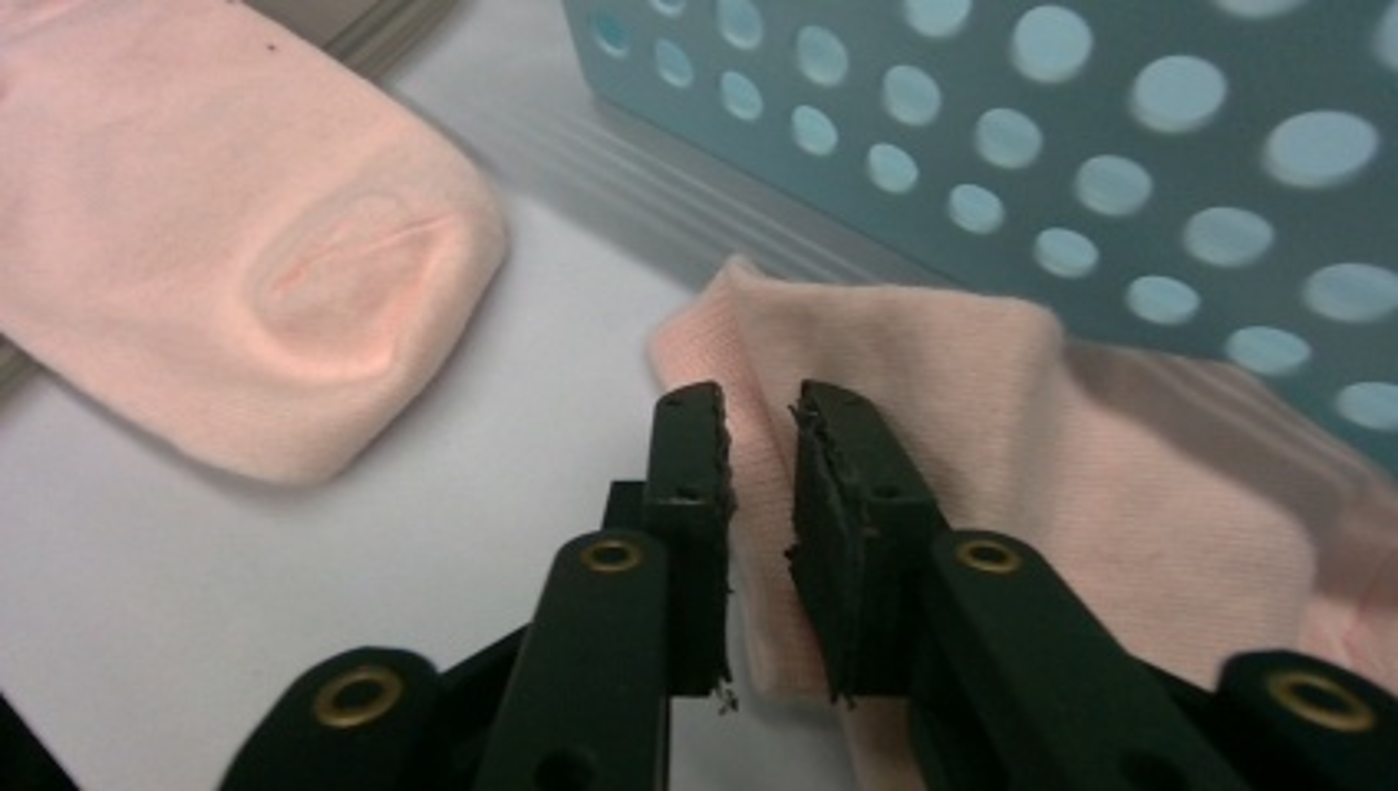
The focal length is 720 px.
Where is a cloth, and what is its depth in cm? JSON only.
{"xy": [255, 229], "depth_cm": 14.5}
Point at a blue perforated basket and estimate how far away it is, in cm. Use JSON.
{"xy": [1119, 156], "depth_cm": 9.0}
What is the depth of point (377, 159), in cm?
14.6
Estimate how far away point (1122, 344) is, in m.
0.10
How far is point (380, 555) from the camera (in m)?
0.12
